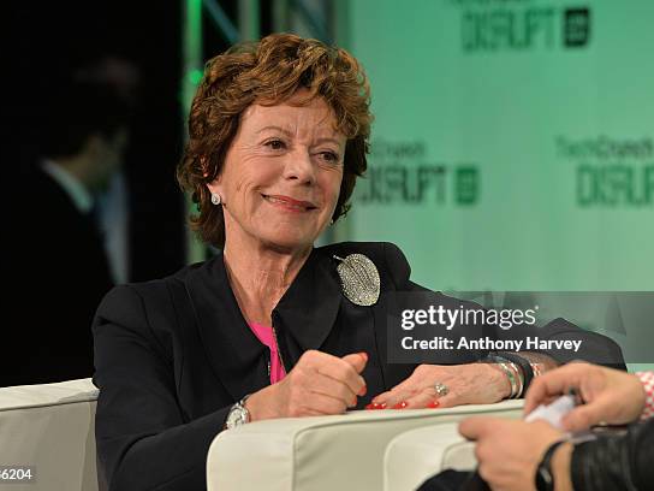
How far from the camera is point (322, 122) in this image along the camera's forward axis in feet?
14.9

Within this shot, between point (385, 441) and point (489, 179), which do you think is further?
point (489, 179)

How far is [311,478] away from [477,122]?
25.3 feet

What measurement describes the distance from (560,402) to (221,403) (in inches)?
54.5

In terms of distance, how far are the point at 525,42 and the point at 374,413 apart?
7307mm

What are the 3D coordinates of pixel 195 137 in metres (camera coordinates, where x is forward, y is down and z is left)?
(4.73, -0.22, 0.27)

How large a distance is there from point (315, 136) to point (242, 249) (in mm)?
274

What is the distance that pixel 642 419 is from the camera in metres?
2.90

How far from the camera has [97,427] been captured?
12.7 feet

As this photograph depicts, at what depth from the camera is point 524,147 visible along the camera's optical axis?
10557 millimetres

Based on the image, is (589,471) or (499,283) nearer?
(589,471)

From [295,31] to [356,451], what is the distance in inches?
308

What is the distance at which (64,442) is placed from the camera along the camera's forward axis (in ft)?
13.3

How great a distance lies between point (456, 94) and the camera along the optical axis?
35.2 feet

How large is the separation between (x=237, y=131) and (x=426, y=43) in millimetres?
6288

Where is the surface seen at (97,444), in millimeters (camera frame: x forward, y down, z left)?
(3874, 329, 378)

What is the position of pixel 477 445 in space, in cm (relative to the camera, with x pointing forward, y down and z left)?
(274, 23, -18)

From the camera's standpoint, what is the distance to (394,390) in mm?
3850

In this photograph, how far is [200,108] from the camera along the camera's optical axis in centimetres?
469

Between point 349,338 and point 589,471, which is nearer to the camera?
point 589,471

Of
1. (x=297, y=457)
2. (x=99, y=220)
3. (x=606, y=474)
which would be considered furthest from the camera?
(x=99, y=220)

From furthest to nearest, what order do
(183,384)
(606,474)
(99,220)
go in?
(99,220), (183,384), (606,474)

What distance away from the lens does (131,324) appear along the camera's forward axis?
417cm
